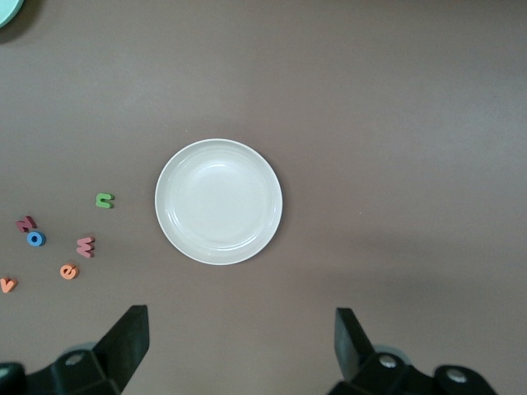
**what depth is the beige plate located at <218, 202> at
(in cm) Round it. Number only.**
51

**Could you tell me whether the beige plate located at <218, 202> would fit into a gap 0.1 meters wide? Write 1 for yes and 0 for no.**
0

